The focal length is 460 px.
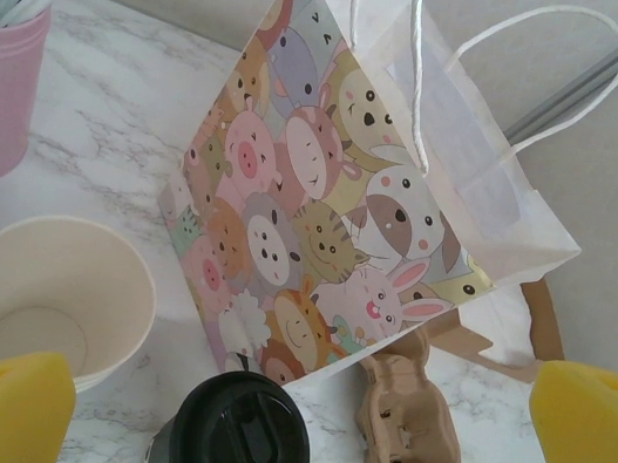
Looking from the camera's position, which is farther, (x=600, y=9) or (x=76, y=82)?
(x=600, y=9)

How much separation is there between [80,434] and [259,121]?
0.824ft

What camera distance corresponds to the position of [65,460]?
30.4cm

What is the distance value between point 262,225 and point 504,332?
1.524 feet

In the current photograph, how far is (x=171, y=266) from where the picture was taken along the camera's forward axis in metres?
0.420

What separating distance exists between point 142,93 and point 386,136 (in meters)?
0.363

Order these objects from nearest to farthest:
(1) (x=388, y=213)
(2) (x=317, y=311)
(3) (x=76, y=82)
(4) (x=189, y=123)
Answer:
(1) (x=388, y=213) < (2) (x=317, y=311) < (3) (x=76, y=82) < (4) (x=189, y=123)

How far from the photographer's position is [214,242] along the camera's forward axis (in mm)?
377

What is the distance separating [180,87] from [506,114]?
625 millimetres

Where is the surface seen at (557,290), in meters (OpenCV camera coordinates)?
(0.437, 0.103, 0.810)

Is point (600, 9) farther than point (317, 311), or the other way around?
point (600, 9)

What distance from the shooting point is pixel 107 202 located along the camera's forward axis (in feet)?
1.353

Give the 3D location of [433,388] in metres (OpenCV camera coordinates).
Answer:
(0.125, 0.158, 0.461)

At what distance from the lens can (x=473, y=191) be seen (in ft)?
1.053

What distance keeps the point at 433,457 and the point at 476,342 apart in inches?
6.24

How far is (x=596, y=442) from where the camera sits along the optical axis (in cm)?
7.6

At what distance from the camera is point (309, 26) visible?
0.253 meters

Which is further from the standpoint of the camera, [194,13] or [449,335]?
[194,13]

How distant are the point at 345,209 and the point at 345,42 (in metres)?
0.087

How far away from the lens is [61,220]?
0.236 metres

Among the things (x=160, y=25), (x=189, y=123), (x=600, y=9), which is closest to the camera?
(x=189, y=123)

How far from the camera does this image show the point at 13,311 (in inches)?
11.58

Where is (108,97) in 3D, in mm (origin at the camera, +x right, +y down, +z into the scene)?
(-207, -138, 469)
